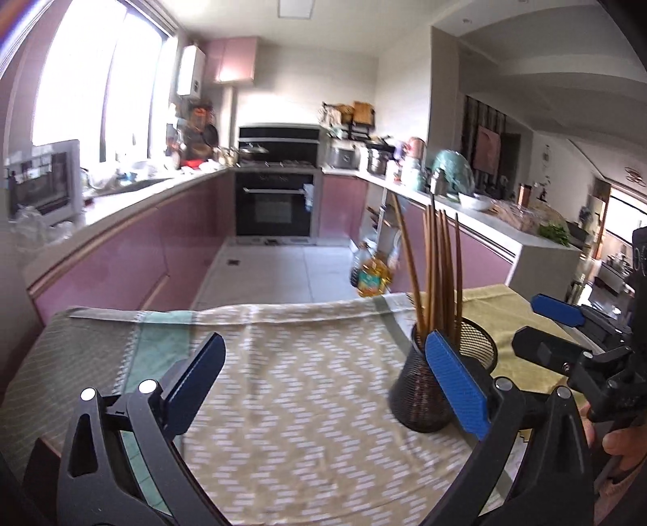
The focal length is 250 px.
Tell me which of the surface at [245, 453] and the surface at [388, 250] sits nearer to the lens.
the surface at [245, 453]
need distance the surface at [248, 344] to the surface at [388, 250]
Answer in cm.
163 centimetres
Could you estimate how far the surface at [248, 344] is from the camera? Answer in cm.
29 centimetres
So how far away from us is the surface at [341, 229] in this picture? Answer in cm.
254 centimetres
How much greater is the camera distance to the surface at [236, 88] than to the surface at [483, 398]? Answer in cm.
208 centimetres
